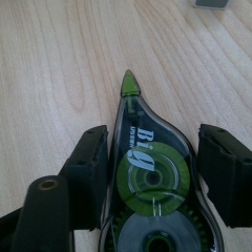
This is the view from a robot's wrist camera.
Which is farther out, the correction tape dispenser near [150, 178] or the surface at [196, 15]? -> The surface at [196, 15]
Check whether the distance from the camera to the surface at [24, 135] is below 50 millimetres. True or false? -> False
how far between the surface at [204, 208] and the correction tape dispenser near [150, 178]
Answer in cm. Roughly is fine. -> ~2 centimetres
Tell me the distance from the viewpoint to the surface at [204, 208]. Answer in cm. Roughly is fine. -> ~8 centimetres
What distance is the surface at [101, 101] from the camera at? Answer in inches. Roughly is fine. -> ~5 inches
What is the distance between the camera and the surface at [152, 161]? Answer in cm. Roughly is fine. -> ~9 centimetres
